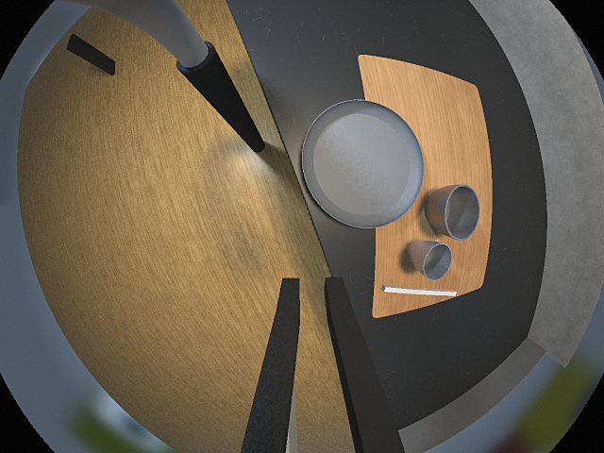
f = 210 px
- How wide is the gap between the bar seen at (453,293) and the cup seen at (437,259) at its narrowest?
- 55 millimetres
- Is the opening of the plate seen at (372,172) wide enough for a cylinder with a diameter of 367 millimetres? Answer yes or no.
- no
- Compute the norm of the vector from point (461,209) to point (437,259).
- 123 millimetres
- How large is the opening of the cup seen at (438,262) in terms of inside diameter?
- 69 millimetres
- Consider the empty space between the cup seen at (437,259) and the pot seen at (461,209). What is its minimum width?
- 17 millimetres
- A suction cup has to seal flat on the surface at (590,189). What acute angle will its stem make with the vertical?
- 90°
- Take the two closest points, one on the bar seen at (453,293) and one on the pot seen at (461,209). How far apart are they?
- 136 millimetres
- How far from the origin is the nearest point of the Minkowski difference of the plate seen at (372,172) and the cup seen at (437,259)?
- 65 millimetres
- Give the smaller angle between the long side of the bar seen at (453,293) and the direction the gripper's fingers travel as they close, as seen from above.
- 12°
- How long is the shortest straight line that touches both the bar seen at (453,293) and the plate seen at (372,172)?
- 131 millimetres
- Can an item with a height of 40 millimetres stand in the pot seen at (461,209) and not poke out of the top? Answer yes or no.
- yes
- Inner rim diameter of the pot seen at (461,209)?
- 98 millimetres
